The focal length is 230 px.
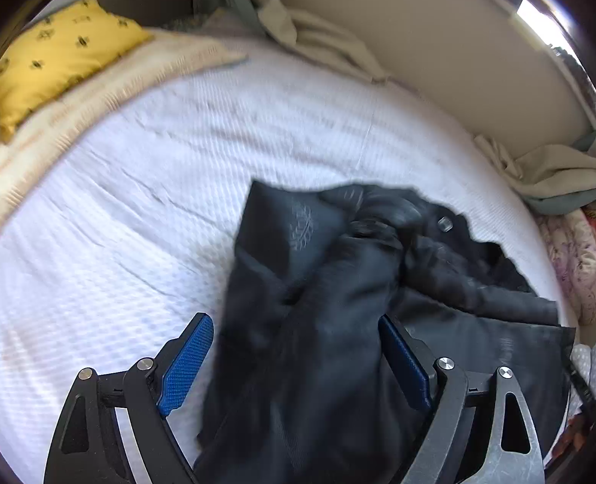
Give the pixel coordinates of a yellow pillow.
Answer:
[52, 59]

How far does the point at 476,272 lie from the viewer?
204 millimetres

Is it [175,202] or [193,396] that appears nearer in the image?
[193,396]

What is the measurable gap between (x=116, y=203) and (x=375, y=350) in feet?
0.732

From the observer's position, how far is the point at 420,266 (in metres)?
0.143

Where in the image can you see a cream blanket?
[121,85]

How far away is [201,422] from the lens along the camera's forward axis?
0.330 ft

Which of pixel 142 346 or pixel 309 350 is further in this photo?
pixel 142 346

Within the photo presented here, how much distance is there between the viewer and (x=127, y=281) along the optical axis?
13.2 cm

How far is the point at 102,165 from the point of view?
17.2cm

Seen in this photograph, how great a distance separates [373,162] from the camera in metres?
0.273

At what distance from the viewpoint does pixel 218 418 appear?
0.100 meters

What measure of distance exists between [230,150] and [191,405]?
227mm

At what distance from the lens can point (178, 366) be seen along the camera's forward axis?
68mm

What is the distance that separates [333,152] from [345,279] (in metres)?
0.195

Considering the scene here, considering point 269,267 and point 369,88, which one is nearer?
point 269,267

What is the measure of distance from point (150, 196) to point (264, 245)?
12.5 cm

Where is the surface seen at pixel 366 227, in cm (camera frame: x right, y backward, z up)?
(4.2, -14.0, 0.9)

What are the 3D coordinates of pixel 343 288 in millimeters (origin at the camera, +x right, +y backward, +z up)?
(21, -108, -22)

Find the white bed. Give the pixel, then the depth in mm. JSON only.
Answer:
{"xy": [147, 193], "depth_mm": 174}

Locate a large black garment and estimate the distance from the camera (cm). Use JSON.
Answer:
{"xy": [338, 292], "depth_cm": 10.6}
